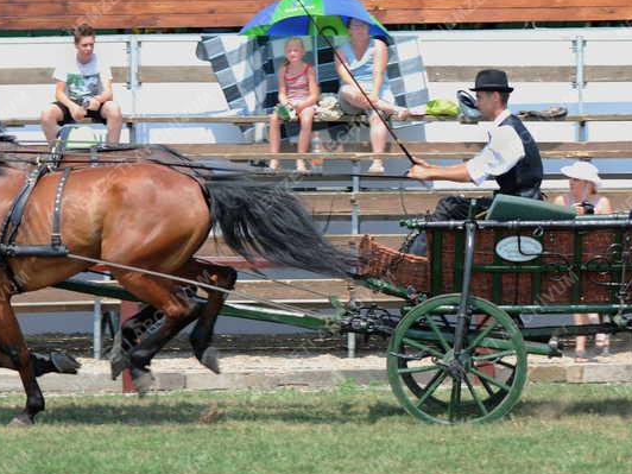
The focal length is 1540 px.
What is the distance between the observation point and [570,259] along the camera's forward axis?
8.16m

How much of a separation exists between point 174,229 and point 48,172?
0.80 metres

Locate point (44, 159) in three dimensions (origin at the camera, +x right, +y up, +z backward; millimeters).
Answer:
(-1521, 433, -8610)

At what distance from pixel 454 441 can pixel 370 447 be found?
1.40ft

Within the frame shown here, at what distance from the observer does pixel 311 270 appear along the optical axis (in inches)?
334

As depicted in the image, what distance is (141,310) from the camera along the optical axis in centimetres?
896

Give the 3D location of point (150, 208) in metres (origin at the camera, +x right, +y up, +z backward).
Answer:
(-0.91, 0.16, -8.41)

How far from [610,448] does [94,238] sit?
3025mm

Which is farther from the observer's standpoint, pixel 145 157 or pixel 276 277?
pixel 276 277

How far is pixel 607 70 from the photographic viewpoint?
1532 centimetres

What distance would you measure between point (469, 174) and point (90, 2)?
330 inches

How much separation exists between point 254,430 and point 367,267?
3.53 feet

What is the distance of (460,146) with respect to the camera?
44.6ft

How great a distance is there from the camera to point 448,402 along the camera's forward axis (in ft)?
29.5

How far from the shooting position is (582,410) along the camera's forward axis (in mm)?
8817

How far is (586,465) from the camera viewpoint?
273 inches

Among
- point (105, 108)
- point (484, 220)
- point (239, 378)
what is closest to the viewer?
point (484, 220)

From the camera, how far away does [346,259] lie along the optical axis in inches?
332

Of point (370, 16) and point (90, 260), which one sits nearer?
point (90, 260)

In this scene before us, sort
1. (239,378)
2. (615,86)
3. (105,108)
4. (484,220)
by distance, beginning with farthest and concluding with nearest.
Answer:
(615,86) → (105,108) → (239,378) → (484,220)

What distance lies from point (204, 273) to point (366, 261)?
105 cm

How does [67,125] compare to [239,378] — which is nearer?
[239,378]

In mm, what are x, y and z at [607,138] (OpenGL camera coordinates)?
(2933, 992, -15540)
